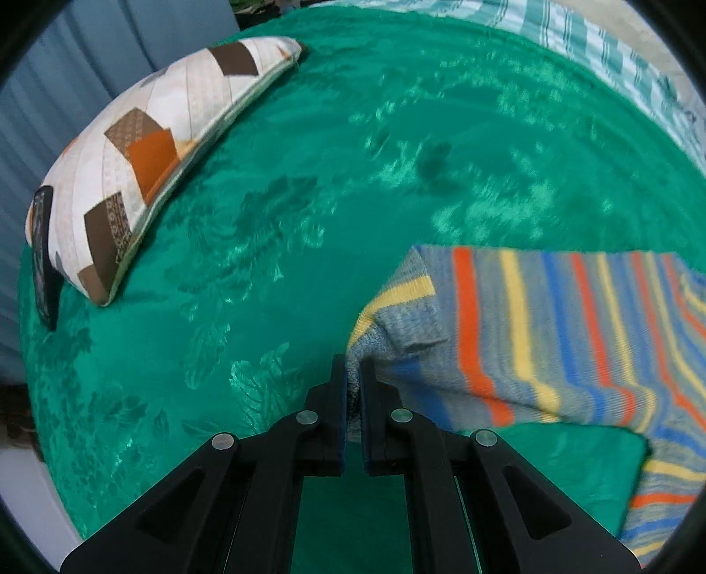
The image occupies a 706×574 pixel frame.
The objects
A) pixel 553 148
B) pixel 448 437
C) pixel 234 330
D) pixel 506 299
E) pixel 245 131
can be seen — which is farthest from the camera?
pixel 245 131

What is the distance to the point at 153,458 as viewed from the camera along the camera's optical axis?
0.350ft

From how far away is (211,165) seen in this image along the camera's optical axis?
0.19 metres

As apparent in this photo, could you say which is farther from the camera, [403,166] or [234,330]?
[403,166]

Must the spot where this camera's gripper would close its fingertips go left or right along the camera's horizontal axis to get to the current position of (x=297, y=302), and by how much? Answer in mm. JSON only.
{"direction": "left", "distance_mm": 26}

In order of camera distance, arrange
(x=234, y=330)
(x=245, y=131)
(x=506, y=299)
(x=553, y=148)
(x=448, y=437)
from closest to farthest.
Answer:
(x=448, y=437), (x=506, y=299), (x=234, y=330), (x=553, y=148), (x=245, y=131)

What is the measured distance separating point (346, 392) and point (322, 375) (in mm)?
28

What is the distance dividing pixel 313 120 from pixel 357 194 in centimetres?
9.8

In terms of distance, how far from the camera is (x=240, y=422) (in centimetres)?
11.7

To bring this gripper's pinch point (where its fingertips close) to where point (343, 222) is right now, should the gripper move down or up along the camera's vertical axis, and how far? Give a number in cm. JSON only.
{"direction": "up", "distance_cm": 7.4}

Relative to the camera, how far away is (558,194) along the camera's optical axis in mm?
140

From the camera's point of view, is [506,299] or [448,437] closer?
[448,437]

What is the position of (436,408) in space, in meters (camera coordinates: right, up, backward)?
(0.035, -0.047, -0.101)

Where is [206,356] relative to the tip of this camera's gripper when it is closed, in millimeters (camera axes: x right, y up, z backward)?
(-77, 0, 0)

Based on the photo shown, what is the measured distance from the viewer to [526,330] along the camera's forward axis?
10.3 cm

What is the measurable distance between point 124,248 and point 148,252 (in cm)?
2.2

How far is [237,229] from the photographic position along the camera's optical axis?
159 millimetres

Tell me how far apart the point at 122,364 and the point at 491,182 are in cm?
27.1

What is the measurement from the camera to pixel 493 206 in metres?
0.14

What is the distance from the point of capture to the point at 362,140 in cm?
17.5

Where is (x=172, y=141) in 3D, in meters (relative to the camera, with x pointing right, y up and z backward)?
(-0.138, 0.118, -0.155)

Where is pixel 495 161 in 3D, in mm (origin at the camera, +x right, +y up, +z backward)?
(102, 91, -155)

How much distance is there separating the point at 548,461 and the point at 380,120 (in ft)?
0.81

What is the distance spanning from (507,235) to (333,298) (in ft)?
0.34

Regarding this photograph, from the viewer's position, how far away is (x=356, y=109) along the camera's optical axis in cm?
19.2

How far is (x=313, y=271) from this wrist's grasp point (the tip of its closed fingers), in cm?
5.1

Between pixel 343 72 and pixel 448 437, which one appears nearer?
pixel 448 437
